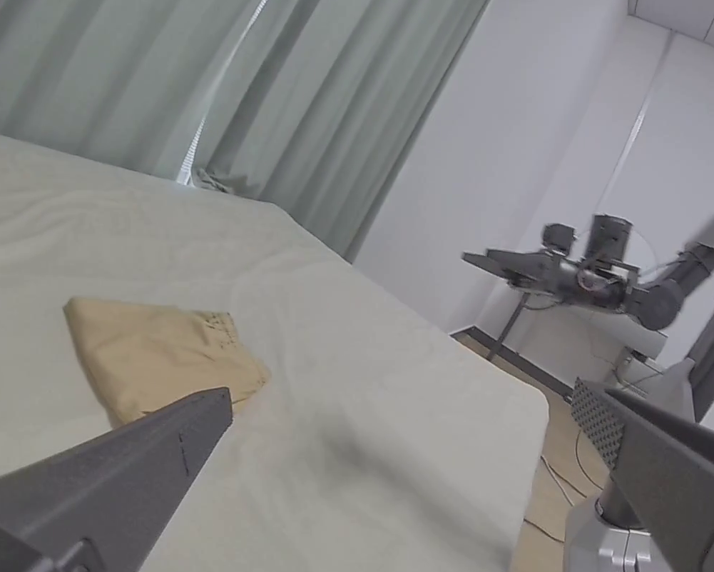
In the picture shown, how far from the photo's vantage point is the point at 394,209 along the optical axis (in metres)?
2.446

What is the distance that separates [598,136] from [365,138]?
6.241ft

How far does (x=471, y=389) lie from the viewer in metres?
0.987

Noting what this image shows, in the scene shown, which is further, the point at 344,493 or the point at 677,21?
the point at 677,21

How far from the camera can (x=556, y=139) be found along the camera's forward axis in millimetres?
2069

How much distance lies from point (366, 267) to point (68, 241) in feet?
6.632

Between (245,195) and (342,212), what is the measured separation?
737mm

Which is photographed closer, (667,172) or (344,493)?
(344,493)

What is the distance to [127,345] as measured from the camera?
0.480m

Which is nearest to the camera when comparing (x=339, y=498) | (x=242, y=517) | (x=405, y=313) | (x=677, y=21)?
(x=242, y=517)

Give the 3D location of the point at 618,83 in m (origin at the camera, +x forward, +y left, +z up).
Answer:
(2.223, -2.103, 1.551)

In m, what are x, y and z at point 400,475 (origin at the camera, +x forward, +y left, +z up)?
(0.574, -0.064, -0.305)

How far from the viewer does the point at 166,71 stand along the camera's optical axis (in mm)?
1048

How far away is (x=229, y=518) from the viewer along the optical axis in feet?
1.264

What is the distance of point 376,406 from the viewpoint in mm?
720

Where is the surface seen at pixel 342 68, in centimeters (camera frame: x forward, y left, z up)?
(157.3, 8.6, 103.1)

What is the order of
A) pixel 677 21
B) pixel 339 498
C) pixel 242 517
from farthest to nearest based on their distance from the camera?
pixel 677 21, pixel 339 498, pixel 242 517

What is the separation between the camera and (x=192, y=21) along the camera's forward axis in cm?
98.0

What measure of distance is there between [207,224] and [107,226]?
1.217 ft

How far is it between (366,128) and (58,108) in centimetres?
148.8

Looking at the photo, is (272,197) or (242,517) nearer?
(242,517)

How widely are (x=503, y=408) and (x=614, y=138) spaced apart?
251.1 centimetres

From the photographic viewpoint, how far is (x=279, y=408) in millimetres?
587
